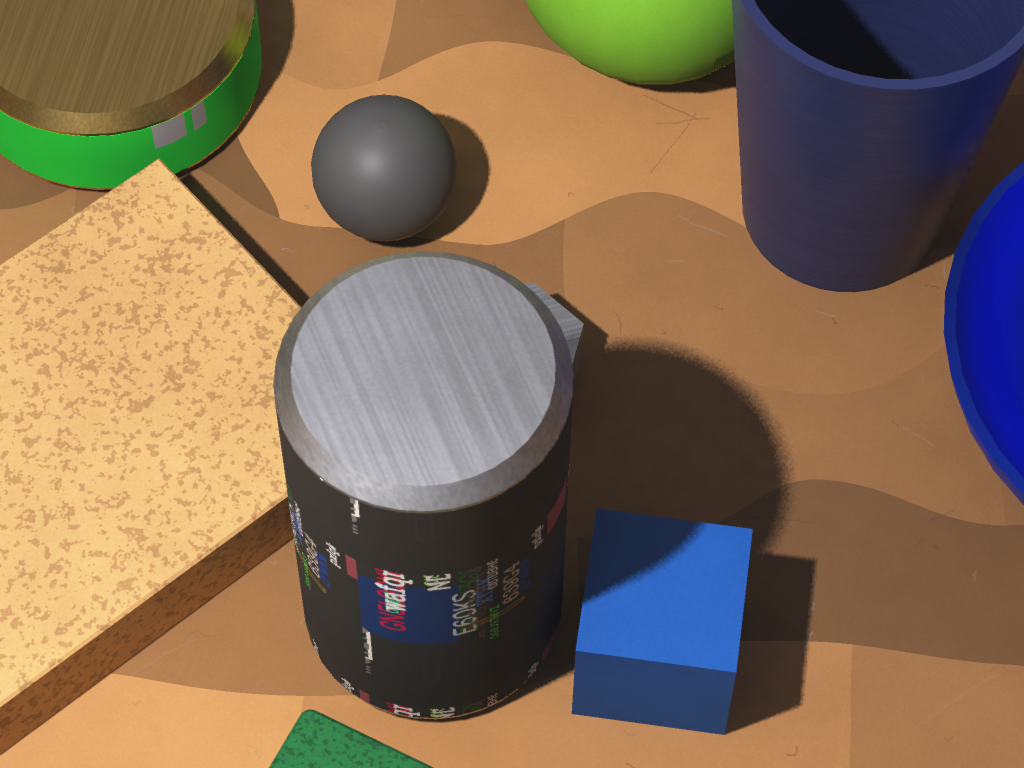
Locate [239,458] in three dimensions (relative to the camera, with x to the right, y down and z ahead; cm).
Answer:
(-6.9, 1.9, 70.3)

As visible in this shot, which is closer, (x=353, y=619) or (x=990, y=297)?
(x=353, y=619)

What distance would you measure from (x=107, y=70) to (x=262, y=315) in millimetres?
85

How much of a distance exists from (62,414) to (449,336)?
144 millimetres

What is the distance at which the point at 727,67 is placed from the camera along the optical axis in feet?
2.610

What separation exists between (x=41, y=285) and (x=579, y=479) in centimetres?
15.1

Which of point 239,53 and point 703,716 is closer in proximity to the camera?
point 703,716

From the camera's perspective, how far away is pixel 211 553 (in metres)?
0.691

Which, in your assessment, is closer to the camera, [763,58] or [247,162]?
[763,58]

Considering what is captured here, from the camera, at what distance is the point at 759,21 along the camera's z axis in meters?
0.665

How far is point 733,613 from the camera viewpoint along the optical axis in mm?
667

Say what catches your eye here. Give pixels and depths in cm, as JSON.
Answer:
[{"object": "block", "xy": [661, 621], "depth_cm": 66.6}, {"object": "ball", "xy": [384, 168], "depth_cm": 73.3}]

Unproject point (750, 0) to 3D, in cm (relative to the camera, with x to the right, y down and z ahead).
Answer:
(5.8, -9.3, 66.8)

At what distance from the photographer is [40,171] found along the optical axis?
0.766 meters

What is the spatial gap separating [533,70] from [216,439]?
160mm

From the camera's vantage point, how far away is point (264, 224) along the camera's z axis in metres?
0.768

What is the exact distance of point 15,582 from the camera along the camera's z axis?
68.5 cm

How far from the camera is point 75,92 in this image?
74.7 centimetres
